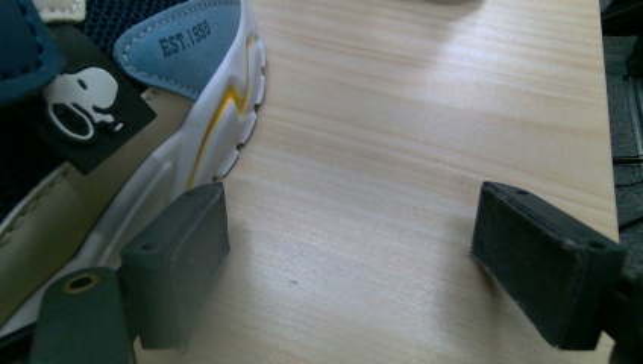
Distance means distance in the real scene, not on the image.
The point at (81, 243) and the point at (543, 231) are 102 millimeters apart.
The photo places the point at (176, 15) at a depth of 91 millimeters.
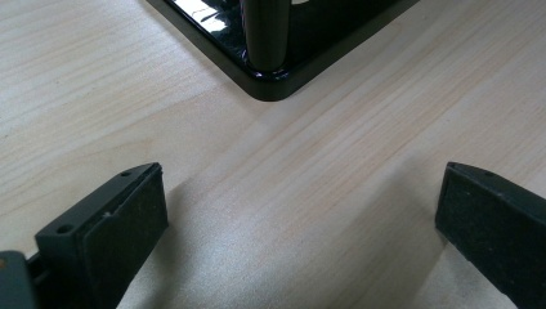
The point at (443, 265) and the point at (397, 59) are 90 millimeters apart.
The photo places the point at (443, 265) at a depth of 91 millimeters.
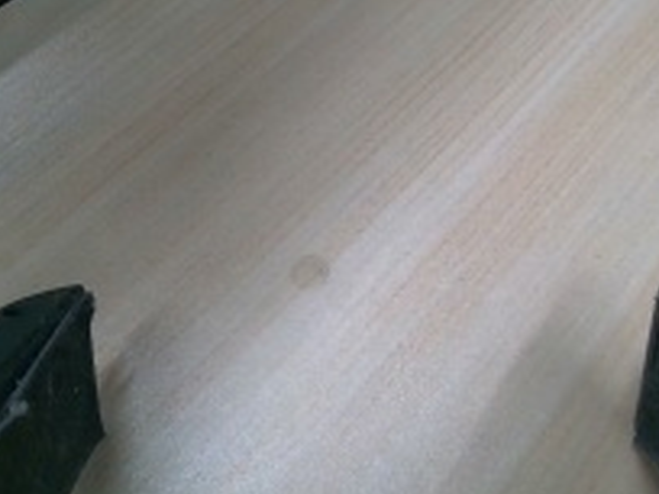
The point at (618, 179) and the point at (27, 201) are 106 millimeters apart.
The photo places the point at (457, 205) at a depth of 125 millimeters.
